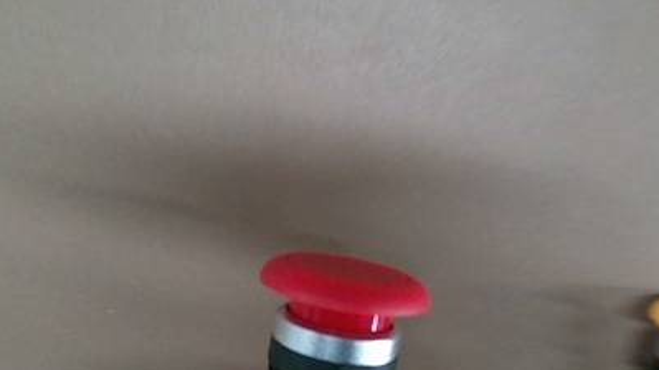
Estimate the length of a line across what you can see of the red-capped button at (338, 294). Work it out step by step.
Actual size ≈ 3.8 cm
Endpoints: (261, 279), (423, 312)
Size in pixels = sqrt((423 - 261)^2 + (312 - 279)^2) = 165 px
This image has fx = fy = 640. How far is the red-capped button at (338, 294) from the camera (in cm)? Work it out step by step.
Distance = focal length * actual size / size in pixels = 640 * 3.8 / 165 = 14.7 cm
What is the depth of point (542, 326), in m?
0.219
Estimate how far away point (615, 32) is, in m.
0.202
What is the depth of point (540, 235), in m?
0.213
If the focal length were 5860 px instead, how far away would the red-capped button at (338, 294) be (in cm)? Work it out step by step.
Distance = focal length * actual size / size in pixels = 5860 * 3.8 / 165 = 135.0 cm
